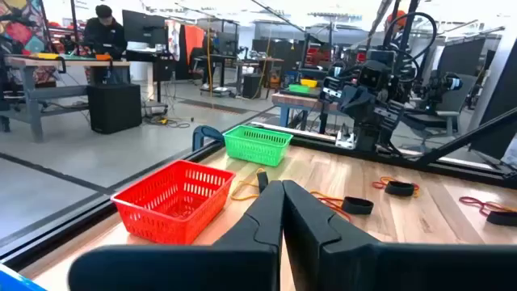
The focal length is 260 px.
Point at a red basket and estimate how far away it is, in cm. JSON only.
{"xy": [170, 205], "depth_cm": 42.4}
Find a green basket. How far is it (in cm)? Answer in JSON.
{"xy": [255, 145], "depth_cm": 60.5}
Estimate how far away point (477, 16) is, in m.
3.100
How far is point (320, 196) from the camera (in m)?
0.502
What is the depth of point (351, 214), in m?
0.449
